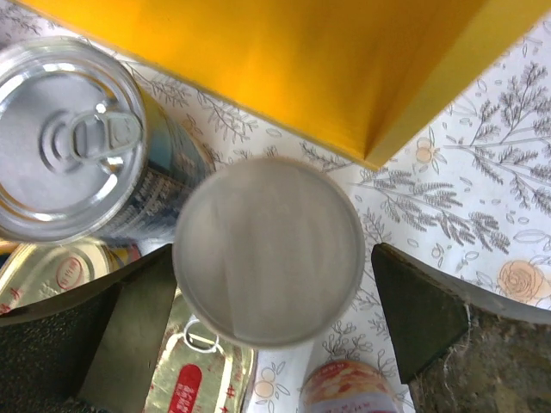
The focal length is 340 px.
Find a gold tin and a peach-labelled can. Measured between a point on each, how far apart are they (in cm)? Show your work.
Gold tin: at (198, 379), depth ≈ 19.1 cm
Peach-labelled can: at (349, 391), depth ≈ 18.2 cm
Difference across the image ≈ 8.4 cm
Depth difference = 19.1 - 18.2 = 0.9 cm
Total distance = √(difference across the image² + depth difference²) = √(8.4² + 0.9²) = 8.4 cm
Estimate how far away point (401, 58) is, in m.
0.227
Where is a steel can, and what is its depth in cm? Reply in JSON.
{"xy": [69, 138], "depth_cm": 13.5}
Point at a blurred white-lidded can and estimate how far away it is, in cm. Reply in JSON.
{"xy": [269, 249], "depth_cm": 11.2}
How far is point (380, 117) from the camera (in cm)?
22.4
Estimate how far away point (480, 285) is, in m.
0.222
